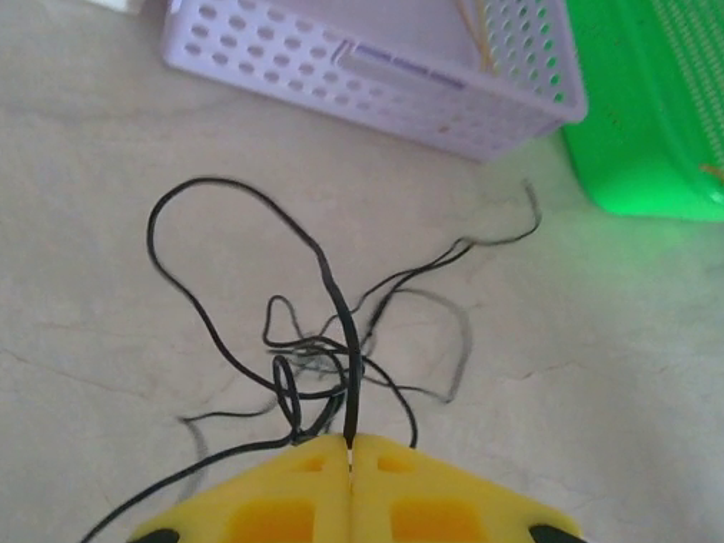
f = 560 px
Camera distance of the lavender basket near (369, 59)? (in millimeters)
289 mm.
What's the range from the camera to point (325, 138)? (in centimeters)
34.6 cm.
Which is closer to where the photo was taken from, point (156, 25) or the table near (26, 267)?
The table near (26, 267).
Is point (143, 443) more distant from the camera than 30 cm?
Nope.
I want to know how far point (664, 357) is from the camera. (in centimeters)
43.9 cm.
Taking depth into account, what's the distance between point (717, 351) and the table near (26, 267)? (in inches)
20.0 in.
